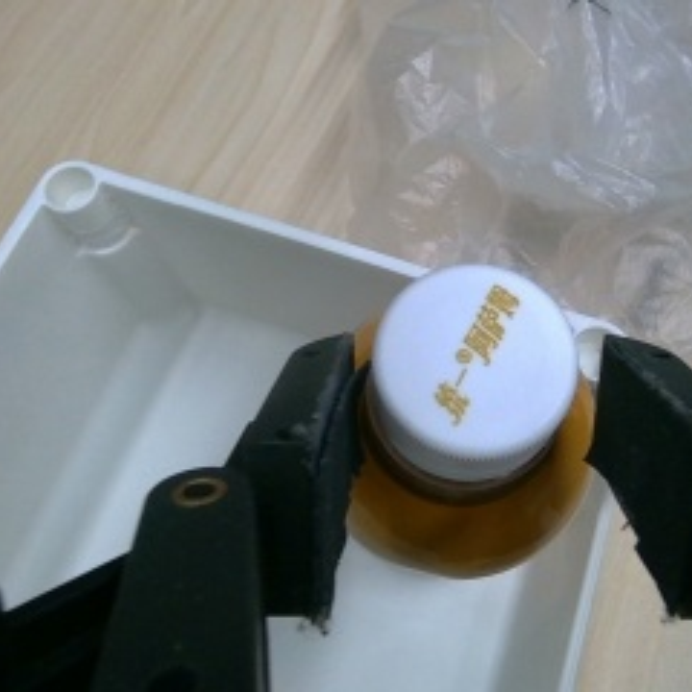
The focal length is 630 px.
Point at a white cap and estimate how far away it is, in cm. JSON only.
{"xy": [471, 370], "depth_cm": 8.3}
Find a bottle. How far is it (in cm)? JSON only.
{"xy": [477, 407], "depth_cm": 8.2}
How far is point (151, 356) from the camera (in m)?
0.259
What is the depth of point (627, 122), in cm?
20.7
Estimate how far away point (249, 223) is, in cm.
19.4
